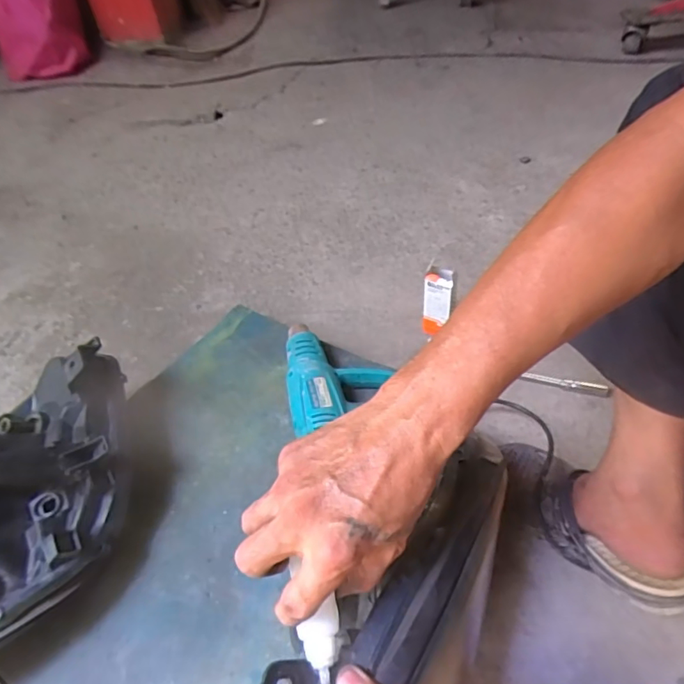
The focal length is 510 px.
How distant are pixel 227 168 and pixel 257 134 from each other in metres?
0.158

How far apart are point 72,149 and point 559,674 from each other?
1653mm

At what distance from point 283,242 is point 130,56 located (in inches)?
46.40

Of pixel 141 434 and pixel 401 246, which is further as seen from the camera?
pixel 401 246

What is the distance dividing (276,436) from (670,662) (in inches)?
20.39

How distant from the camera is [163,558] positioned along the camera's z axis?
0.618 metres

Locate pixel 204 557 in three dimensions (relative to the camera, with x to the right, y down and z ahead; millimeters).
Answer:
(-166, 260, 614)

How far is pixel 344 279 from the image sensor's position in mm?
1003

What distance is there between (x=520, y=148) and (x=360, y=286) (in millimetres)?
599

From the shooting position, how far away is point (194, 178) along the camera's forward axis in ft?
4.270

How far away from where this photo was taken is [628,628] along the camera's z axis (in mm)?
558

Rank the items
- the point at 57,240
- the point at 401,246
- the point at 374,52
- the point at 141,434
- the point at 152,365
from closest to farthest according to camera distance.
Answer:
1. the point at 141,434
2. the point at 152,365
3. the point at 401,246
4. the point at 57,240
5. the point at 374,52

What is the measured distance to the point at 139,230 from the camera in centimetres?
116.7

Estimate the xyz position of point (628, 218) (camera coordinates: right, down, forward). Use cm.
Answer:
(15.9, -6.8, 28.1)

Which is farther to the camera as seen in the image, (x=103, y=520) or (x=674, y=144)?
(x=103, y=520)

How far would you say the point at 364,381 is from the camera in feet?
2.429

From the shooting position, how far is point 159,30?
5.339 ft

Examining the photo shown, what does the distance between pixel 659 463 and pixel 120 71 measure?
1936 mm

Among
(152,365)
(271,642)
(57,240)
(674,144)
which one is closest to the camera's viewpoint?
(674,144)

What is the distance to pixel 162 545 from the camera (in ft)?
2.061

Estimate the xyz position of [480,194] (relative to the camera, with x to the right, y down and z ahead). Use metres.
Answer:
(0.310, -0.331, 1.139)

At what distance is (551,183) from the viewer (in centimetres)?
116.6
